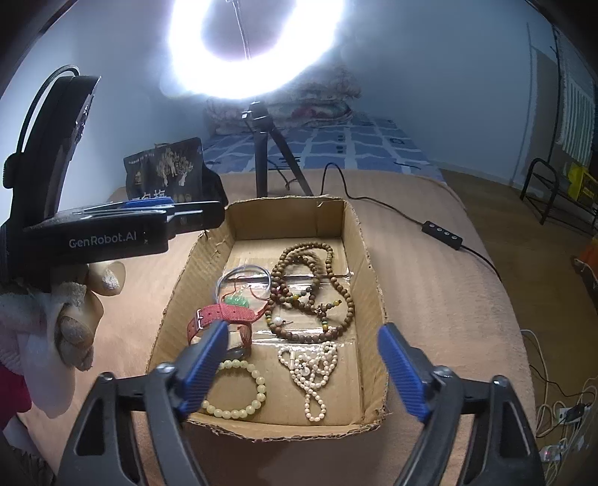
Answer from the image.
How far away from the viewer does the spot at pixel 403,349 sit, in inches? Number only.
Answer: 3
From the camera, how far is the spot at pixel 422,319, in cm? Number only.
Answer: 22
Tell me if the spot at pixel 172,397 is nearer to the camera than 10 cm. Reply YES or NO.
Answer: YES
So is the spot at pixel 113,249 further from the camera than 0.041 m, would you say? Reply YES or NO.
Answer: YES
